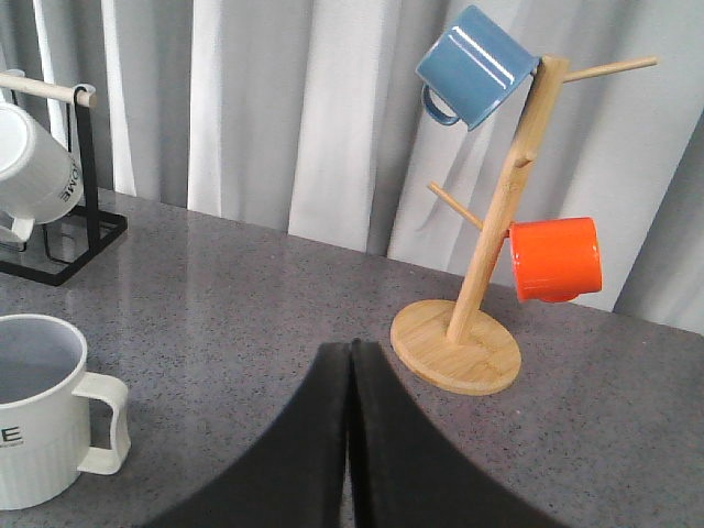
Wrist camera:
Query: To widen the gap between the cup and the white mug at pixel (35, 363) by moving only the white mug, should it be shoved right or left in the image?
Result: Left
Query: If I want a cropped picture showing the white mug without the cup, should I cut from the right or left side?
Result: Right
